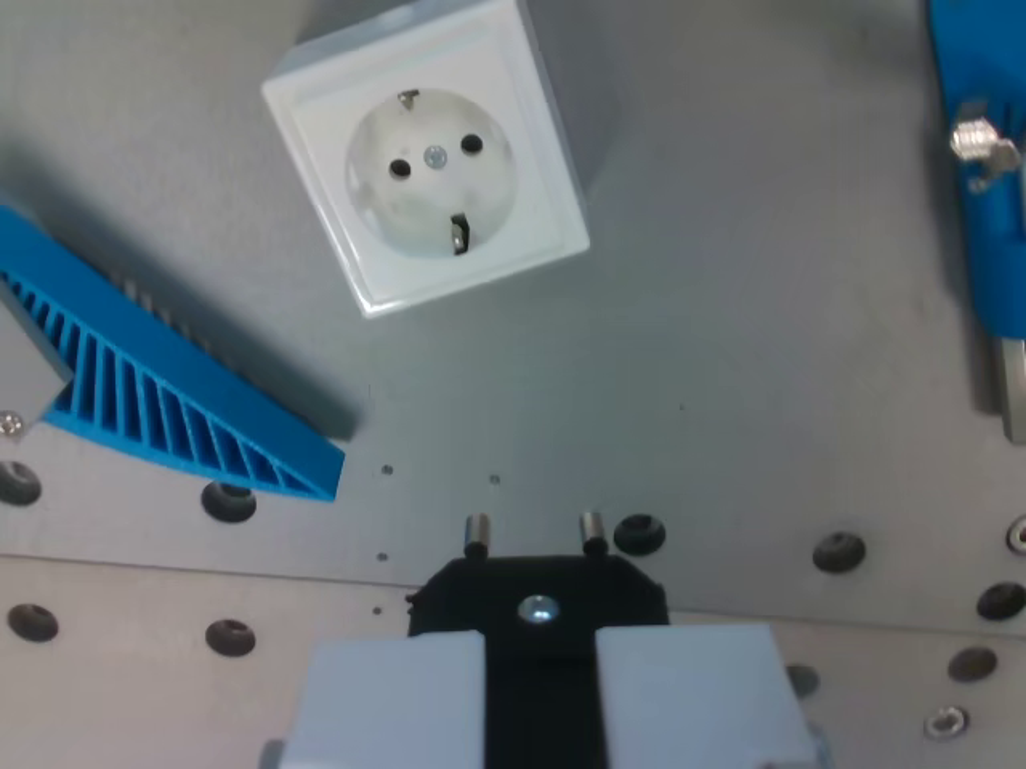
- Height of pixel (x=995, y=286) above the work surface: 1.7 cm.
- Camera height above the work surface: 27.6 cm.
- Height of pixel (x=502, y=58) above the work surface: 4.9 cm.
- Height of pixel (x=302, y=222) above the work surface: 0.0 cm.
